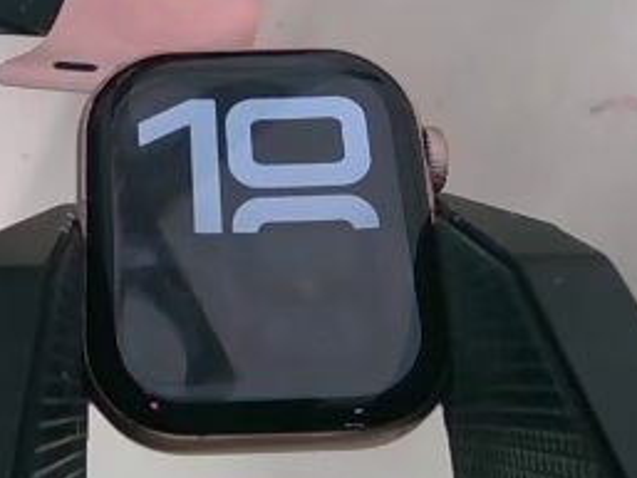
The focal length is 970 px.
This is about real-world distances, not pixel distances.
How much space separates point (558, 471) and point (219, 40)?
0.070 metres

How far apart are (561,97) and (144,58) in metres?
0.082

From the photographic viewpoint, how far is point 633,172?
0.157 meters

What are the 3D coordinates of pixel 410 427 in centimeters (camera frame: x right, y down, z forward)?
(0.8, 1.7, 9.4)

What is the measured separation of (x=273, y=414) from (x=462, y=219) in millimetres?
25

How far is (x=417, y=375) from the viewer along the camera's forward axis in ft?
0.306

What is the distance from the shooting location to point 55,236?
0.087 meters

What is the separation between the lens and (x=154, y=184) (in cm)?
9.7

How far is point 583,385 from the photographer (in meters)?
0.069

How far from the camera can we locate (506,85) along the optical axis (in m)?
0.166

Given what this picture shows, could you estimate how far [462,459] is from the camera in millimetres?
95

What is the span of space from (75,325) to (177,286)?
0.012m

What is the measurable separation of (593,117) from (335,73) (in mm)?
70

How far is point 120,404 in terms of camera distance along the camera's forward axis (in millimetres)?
89

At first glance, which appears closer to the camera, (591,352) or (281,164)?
(591,352)

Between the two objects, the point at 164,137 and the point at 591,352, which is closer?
the point at 591,352

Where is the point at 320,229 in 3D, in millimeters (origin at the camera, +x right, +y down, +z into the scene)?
(0, -1, 97)

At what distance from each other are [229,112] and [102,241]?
1.9cm

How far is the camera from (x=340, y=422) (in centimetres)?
9.2

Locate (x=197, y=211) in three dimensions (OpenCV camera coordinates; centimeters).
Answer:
(-1.2, -0.3, 9.6)
